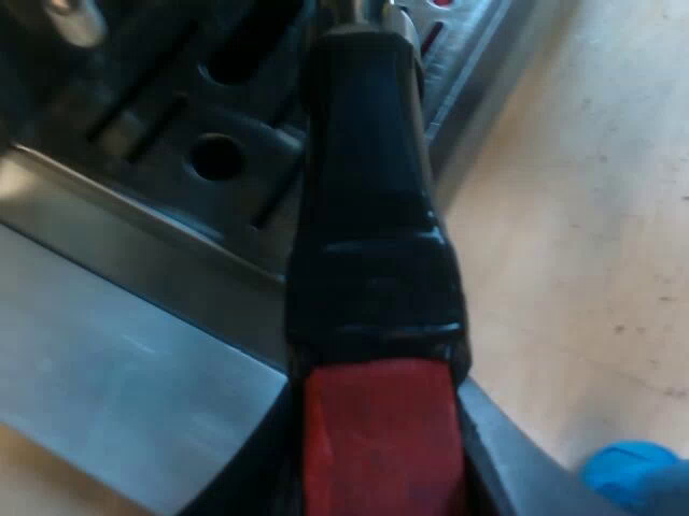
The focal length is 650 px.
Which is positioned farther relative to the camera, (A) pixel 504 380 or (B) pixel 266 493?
(A) pixel 504 380

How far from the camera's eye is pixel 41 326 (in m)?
0.20

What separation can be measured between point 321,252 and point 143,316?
12.1 cm

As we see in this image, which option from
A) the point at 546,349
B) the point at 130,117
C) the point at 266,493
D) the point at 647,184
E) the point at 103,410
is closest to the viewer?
the point at 266,493

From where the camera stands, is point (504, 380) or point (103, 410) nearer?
point (103, 410)

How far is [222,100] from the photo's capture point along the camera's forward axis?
0.759 feet

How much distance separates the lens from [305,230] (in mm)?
103

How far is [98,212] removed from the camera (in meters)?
0.21

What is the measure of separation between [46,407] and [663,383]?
22.0 centimetres

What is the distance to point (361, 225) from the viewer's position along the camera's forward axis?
0.10m

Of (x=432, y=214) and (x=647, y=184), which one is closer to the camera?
(x=432, y=214)

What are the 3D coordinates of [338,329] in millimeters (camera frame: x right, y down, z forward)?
(-2, 8, 91)

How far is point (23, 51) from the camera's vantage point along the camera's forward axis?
0.21 metres

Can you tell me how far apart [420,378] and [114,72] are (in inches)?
7.53

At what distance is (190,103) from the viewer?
0.23m

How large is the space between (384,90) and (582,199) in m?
0.20

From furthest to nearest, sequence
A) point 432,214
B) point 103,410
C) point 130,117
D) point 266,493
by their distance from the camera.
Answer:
point 130,117, point 103,410, point 432,214, point 266,493

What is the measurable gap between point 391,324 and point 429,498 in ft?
0.08

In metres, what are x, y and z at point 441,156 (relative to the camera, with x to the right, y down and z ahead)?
(0.032, -0.043, 0.235)

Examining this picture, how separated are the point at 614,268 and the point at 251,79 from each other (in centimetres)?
16.8

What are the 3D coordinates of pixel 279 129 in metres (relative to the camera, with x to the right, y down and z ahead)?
(-0.026, -0.051, 0.227)

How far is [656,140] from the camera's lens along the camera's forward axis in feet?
1.02

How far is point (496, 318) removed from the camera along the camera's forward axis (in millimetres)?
264
